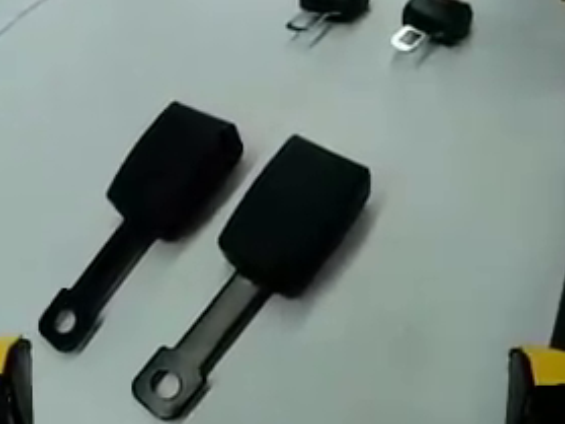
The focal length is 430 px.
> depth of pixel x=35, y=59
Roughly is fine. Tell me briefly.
The estimated depth of pixel x=35, y=59 from the camera is 32 cm.
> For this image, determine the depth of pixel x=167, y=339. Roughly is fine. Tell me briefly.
The depth of pixel x=167, y=339 is 20 cm.
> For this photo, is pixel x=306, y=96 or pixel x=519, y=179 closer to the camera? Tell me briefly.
Comparing pixel x=306, y=96 and pixel x=519, y=179, the smaller distance from the camera belongs to pixel x=519, y=179.
